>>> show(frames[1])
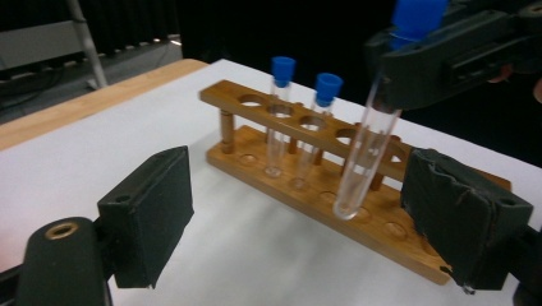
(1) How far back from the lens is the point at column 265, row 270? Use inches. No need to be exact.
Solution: 8 inches
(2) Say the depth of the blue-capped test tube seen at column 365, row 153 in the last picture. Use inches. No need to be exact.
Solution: 5 inches
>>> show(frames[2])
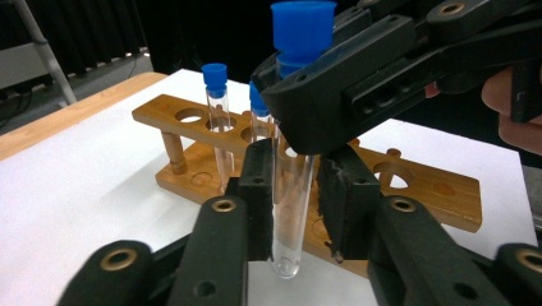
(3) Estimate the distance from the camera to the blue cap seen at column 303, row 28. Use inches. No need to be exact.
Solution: 2 inches
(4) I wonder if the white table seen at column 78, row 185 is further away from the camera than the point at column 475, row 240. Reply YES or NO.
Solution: YES
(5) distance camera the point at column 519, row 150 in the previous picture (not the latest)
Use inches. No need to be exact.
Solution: 26 inches
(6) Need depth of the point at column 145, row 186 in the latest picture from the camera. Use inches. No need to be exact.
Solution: 11 inches
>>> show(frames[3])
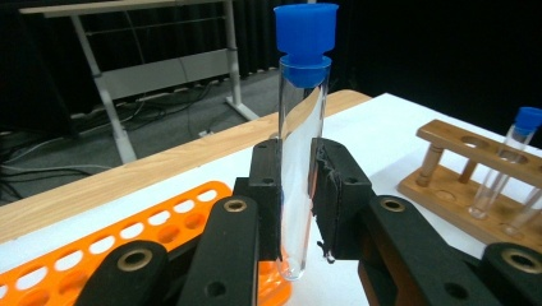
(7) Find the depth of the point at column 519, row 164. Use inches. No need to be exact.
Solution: 9 inches
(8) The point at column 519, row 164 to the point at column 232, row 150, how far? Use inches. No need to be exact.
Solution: 13 inches
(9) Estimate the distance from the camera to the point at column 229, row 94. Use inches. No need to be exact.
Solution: 83 inches
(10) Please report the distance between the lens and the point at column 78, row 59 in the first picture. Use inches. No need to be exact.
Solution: 74 inches
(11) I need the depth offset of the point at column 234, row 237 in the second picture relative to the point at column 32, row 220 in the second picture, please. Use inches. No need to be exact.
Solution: -7 inches
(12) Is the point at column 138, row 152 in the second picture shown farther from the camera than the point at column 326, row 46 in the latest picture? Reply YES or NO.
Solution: YES
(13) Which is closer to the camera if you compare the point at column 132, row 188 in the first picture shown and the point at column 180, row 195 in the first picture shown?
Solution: the point at column 132, row 188 in the first picture shown
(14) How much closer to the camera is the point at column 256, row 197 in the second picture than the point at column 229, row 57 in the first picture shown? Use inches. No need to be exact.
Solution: 54 inches
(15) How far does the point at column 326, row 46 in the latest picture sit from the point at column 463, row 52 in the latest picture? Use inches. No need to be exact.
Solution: 42 inches
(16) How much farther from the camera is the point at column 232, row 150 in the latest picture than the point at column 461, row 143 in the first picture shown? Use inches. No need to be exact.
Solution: 3 inches
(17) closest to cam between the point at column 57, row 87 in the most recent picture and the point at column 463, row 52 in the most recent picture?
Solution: the point at column 463, row 52 in the most recent picture
